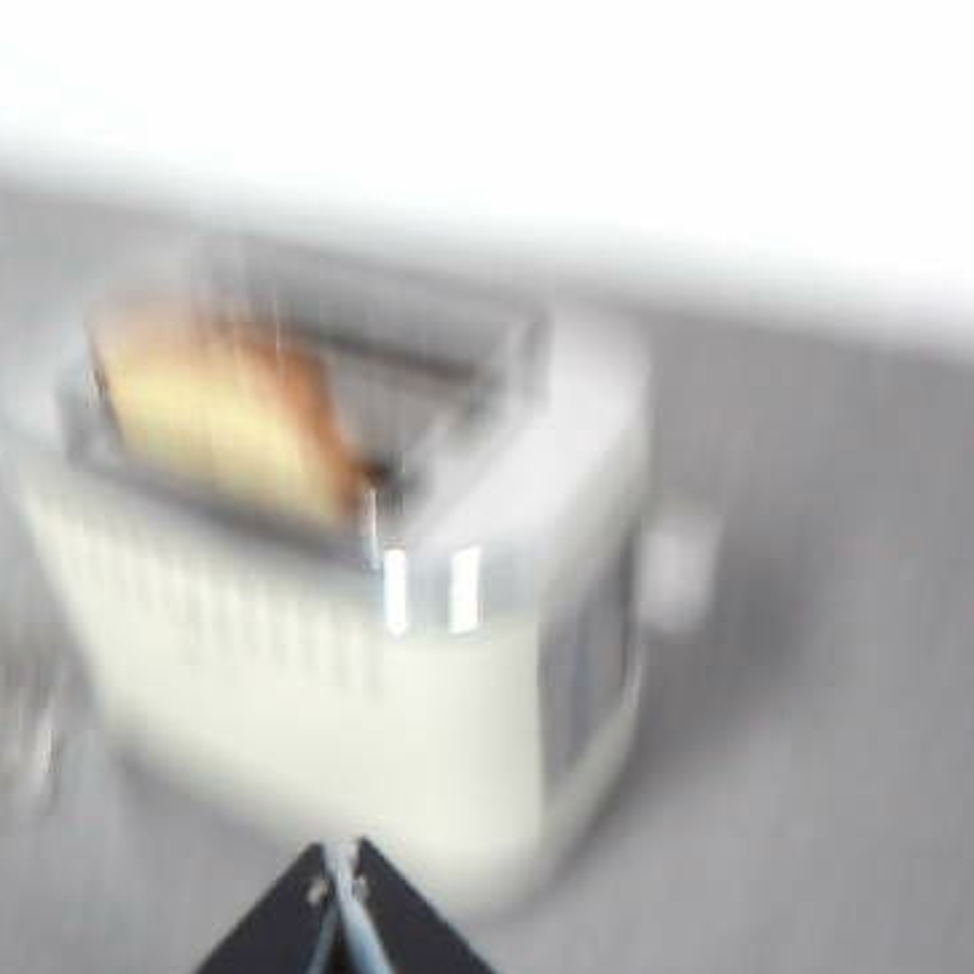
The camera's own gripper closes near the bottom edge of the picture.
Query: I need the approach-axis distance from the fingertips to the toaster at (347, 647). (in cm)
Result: 28.5 centimeters
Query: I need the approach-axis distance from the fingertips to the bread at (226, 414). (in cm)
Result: 33.7 centimeters
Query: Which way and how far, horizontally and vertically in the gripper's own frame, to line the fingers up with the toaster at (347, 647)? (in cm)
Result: right 0.2 centimeters, down 8.2 centimeters
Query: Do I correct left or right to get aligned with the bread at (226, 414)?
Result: left
